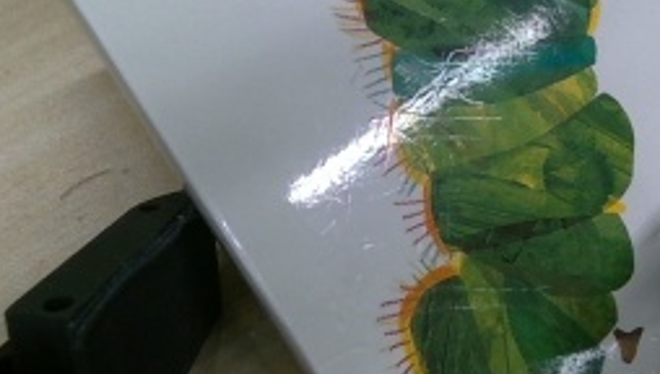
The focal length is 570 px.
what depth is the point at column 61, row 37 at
118mm, roughly.
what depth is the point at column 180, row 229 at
79mm, roughly.
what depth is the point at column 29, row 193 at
108mm, roughly.
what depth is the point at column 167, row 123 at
72mm, roughly.
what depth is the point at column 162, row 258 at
75mm, roughly.
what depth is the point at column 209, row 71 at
73mm, roughly.
